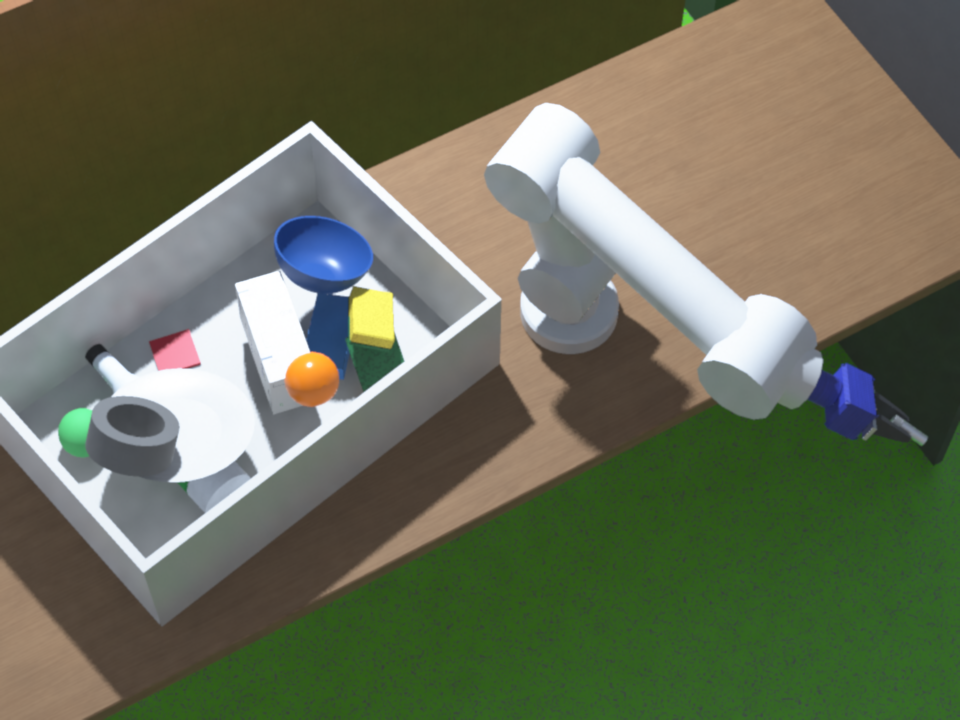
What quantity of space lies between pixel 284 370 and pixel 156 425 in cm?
18.5

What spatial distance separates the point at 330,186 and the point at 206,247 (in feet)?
0.663

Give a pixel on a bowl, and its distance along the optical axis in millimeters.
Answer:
(321, 254), 2806 millimeters

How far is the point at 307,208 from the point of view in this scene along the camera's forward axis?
9.707 ft

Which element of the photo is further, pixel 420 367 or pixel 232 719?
pixel 232 719

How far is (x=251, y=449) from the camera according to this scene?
275.3 centimetres

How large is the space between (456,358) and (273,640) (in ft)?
2.887

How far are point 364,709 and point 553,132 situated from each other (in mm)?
1181

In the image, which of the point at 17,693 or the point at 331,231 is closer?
the point at 17,693

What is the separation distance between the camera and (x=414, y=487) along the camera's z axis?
2.728 metres

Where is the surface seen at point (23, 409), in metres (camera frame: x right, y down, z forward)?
(-0.636, 0.069, 2.784)

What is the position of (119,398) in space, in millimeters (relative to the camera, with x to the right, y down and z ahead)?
(-473, 50, 2621)

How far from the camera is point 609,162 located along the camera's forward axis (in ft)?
9.866

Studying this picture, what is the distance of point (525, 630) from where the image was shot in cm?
338.9

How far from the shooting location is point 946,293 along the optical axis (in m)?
3.232

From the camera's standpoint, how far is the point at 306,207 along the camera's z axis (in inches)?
116.41

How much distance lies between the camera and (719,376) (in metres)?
2.483

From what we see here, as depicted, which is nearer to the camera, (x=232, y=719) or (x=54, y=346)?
(x=54, y=346)
